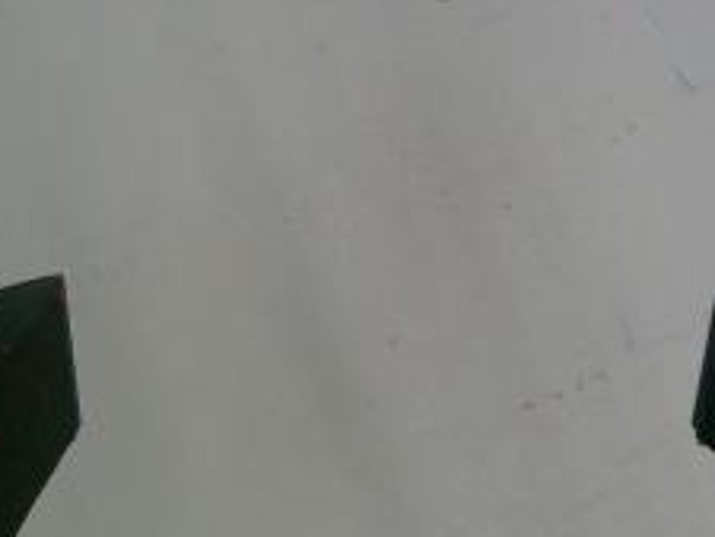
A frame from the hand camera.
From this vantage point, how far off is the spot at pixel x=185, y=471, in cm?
About 24.6 centimetres
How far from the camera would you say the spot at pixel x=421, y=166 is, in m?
About 0.257 metres
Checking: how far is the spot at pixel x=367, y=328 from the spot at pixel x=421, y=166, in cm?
About 6.3 centimetres
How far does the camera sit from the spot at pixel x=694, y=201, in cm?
About 27.3 centimetres
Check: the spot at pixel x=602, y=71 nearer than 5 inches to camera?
No
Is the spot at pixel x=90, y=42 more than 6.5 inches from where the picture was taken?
Yes
